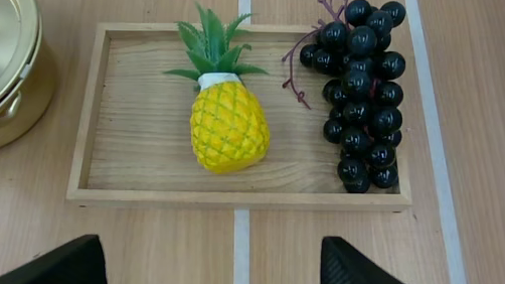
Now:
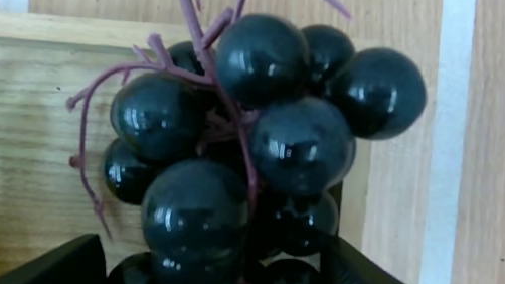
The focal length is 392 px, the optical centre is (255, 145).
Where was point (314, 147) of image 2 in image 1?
[379, 19]
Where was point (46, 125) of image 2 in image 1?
[265, 67]
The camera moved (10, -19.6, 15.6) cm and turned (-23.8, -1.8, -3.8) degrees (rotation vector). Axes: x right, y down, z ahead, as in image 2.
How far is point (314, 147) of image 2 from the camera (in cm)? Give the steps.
Match in image 1: (379, 19)
Lens distortion: small
Without the rotation = (379, 19) rotated by (23.8, 1.8, 3.8) degrees = (445, -194)
Disparity in y = -194 − 147 = -341 px
Pixels from centre = -194 − 145 = -339 px
Depth = (focal length × move down − pixels from centre × move ahead) ÷ disparity = (392 × (-19.6) − (-339) × 15.6) ÷ (-341) = (-7683.2 − (-5288.4)) ÷ (-341) = -2394.8 ÷ (-341) = 7.0 cm
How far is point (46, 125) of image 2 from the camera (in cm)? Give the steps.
Match in image 1: (265, 67)
Lens distortion: small
Without the rotation = (265, 67) rotated by (23.8, 1.8, 3.8) degrees = (293, -129)
Disparity in y = -129 − 125 = -254 px
Pixels from centre = -129 − 145 = -274 px
Depth = (focal length × move down − pixels from centre × move ahead) ÷ disparity = (392 × (-19.6) − (-274) × 15.6) ÷ (-254) = (-7683.2 − (-4274.4)) ÷ (-254) = -3408.8 ÷ (-254) = 13.4 cm
